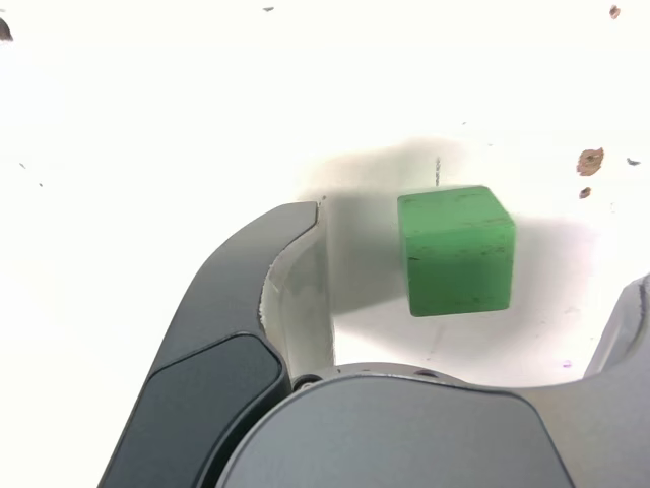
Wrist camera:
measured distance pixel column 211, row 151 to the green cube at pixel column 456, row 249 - 11 centimeters.
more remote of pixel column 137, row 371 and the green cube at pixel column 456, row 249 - Pixel column 137, row 371.
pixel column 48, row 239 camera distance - 21 centimeters.
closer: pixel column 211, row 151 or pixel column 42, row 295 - Pixel column 211, row 151.
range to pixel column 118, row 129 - 18 centimeters.
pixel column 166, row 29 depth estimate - 16 centimeters.
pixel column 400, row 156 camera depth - 18 centimeters.
